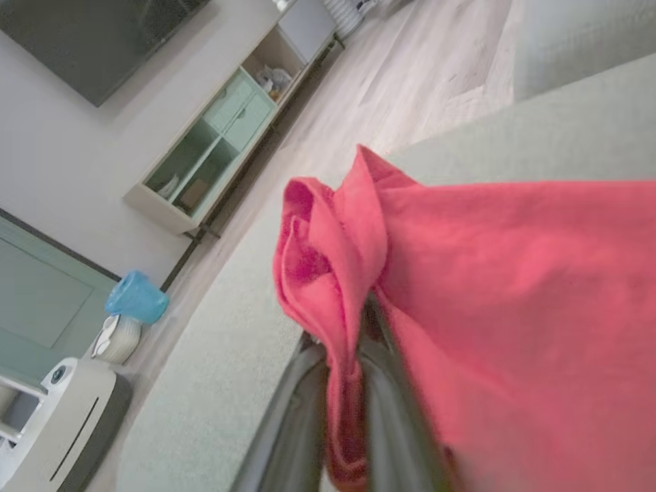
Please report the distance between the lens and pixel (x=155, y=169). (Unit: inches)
About 72.0 inches
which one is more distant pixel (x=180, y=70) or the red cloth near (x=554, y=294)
Pixel (x=180, y=70)
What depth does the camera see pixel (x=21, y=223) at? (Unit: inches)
About 66.3 inches
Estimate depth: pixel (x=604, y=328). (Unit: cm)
About 10.7 centimetres
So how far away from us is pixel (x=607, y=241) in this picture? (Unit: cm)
About 11.9 centimetres
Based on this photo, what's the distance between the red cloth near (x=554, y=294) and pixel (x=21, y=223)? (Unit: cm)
About 223.6 centimetres
